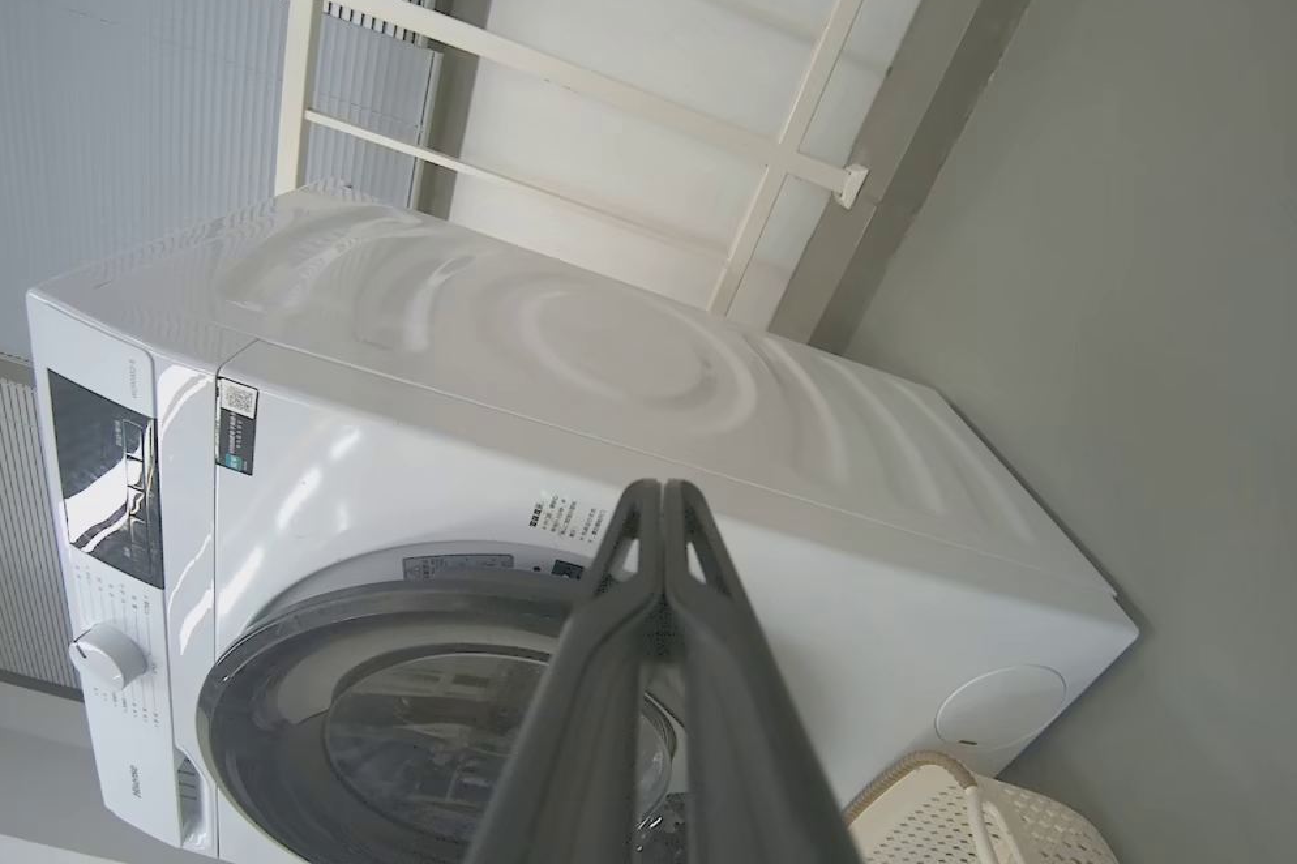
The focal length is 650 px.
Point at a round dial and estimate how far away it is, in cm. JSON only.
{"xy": [106, 657], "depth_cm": 48.0}
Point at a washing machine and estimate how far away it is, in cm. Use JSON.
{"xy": [362, 402], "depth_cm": 39.7}
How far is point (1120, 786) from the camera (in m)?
0.471
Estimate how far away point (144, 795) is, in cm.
60.2
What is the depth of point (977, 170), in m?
0.921
